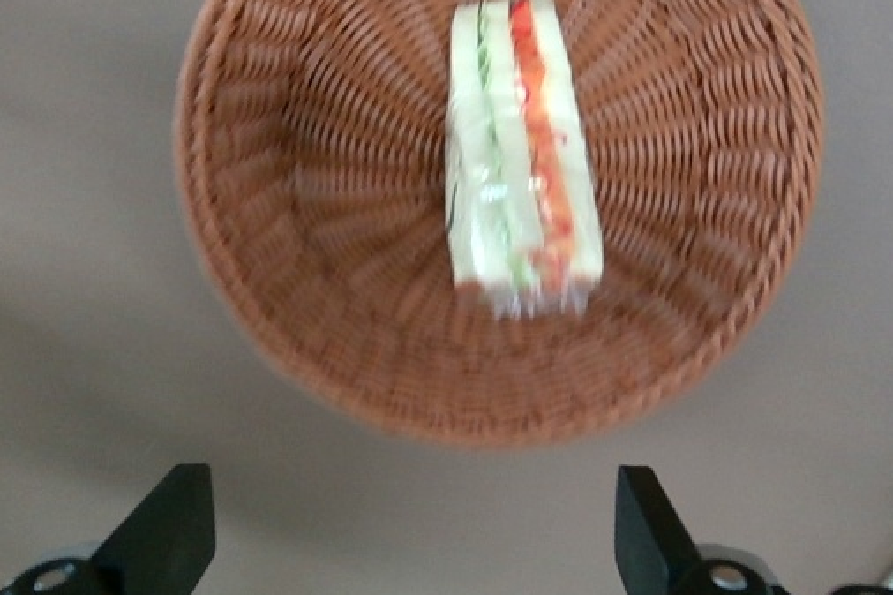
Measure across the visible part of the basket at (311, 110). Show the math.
Real size ≈ 28.9 cm
Edges: (177, 135), (819, 135)
Size in pixels = 819 − 177 = 642 px
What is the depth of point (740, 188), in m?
0.337
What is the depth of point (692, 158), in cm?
35.0
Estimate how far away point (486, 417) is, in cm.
36.5
